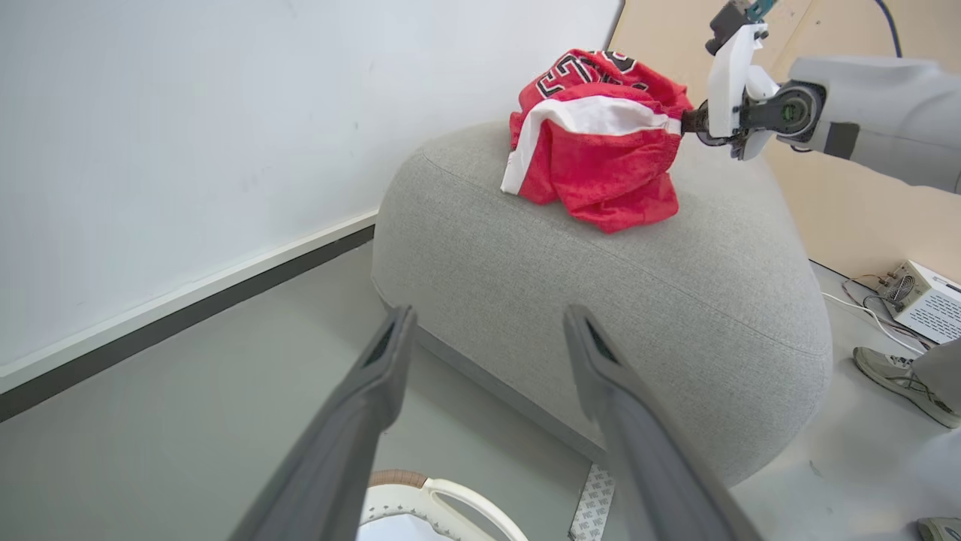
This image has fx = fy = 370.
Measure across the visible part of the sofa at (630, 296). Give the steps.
Actual size ≈ 53.6 cm
Opposite edges: (373, 251), (830, 332)
Apparent size = √((830 - 373)² + (332 - 251)²) = 464 px
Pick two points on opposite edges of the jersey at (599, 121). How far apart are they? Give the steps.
Actual size ≈ 18.4 cm
Opposite edges: (586, 222), (609, 53)
Apparent size = √((609 - 586)² + (222 - 53)²) = 171 px
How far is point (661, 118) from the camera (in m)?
0.357
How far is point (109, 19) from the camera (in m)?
0.315
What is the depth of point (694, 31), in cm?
124.3
